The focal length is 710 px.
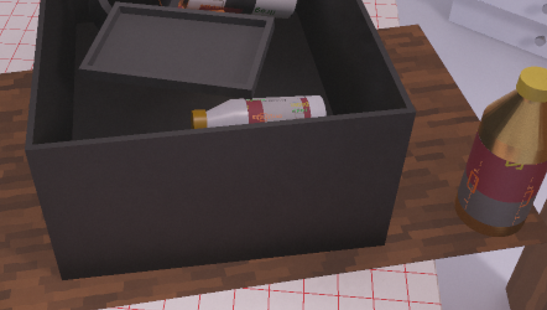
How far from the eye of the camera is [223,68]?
0.671 m

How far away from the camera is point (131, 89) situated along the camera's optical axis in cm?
81.9

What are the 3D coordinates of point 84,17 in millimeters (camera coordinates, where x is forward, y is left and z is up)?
(901, 245, 178)

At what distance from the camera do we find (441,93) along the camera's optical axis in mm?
838

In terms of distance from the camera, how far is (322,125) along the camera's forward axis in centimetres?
55.5

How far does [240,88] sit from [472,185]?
230 mm

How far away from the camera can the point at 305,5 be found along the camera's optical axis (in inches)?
34.78

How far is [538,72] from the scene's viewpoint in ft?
1.988

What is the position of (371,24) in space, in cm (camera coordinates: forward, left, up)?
(64.1, -8.7, 11.7)

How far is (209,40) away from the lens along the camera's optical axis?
0.698 metres

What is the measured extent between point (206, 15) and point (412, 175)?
26.6 centimetres

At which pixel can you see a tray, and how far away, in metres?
(180, 50), 0.690 metres

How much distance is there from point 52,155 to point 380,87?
0.283 metres

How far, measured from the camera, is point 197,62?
2.224 feet
